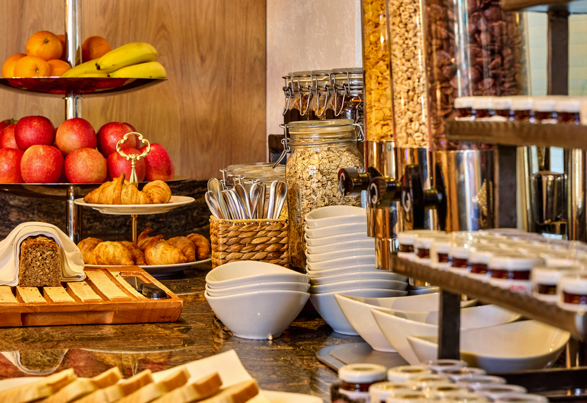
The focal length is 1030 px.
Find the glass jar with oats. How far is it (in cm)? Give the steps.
Pixel: (317, 172)
Opposite edges: (293, 265), (331, 120)
Apparent size = √((331 − 293)² + (265 − 120)²) = 150 px
Actual size ≈ 24.5 cm
Depth = focal length × actual size ÷ apparent size = 1030 × 24.5 ÷ 150 = 168.2 cm
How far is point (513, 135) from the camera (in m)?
1.104
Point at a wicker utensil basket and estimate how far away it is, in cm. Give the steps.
Pixel: (250, 241)
Opposite edges: (210, 239), (289, 243)
Apparent size = √((289 − 210)² + (243 − 239)²) = 79 px
Actual size ≈ 13.0 cm
Depth = focal length × actual size ÷ apparent size = 1030 × 13.0 ÷ 79 = 169.5 cm
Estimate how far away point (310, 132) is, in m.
1.686
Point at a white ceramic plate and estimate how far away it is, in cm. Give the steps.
Pixel: (163, 268)
Opposite edges: (87, 267), (210, 259)
Apparent size = √((210 − 87)² + (267 − 259)²) = 123 px
Actual size ≈ 23.5 cm
Depth = focal length × actual size ÷ apparent size = 1030 × 23.5 ÷ 123 = 196.8 cm
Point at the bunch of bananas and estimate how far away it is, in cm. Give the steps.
Pixel: (123, 63)
Opposite edges: (62, 75), (160, 63)
Apparent size = √((160 − 62)² + (75 − 63)²) = 99 px
Actual size ≈ 21.7 cm
Depth = focal length × actual size ÷ apparent size = 1030 × 21.7 ÷ 99 = 225.8 cm
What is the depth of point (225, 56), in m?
2.914
